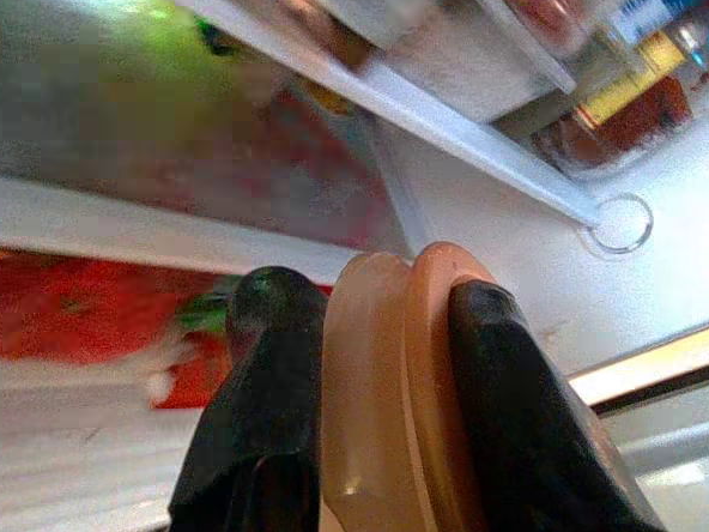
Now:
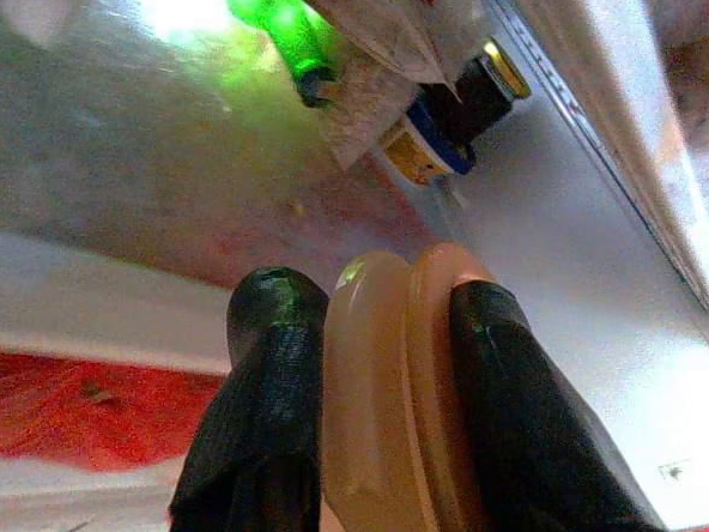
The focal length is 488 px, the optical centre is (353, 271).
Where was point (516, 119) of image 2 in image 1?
hidden
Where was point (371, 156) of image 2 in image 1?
[288, 94]
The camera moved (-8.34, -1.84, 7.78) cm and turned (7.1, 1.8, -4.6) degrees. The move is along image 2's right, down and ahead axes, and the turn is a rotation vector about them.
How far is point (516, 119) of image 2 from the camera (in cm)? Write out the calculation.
Same point in image 1: hidden, so can't triangulate
Estimated depth ≈ 46.5 cm
